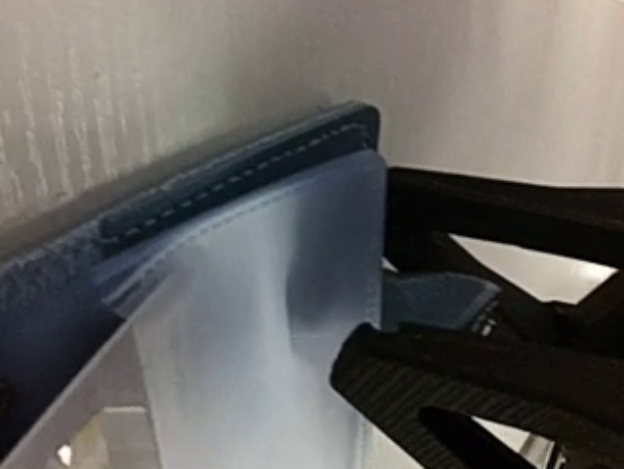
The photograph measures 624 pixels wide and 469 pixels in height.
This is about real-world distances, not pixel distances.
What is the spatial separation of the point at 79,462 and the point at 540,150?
0.20 meters

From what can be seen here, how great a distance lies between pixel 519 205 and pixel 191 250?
0.07m

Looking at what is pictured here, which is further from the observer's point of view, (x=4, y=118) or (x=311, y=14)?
(x=311, y=14)

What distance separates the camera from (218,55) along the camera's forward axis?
8.9 centimetres

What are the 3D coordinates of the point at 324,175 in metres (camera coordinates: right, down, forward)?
(0.002, -0.009, 0.105)

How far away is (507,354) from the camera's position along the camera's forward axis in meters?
0.10

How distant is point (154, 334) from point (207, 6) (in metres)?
0.04

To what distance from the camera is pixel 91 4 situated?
69 mm

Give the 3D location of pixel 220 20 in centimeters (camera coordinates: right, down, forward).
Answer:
(-1.2, -2.9, 8.6)

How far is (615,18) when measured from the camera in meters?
0.28

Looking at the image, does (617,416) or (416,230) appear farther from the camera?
(416,230)

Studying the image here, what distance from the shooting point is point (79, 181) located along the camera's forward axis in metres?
0.08

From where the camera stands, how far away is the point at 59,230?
2.96 inches

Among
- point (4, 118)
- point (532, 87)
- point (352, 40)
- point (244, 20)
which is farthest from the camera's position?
point (532, 87)

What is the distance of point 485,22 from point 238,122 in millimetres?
90

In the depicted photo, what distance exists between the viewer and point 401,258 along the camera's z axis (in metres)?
0.14

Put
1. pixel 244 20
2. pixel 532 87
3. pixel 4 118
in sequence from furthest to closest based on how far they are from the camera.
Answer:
pixel 532 87
pixel 244 20
pixel 4 118

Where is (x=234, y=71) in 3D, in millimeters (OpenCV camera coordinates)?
(-11, -23, 92)

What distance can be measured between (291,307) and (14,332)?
2.01 inches

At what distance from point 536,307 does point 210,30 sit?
10.5 centimetres

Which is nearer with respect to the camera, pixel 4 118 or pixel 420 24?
pixel 4 118

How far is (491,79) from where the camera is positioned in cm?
17.2

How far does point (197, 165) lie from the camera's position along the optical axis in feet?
0.30
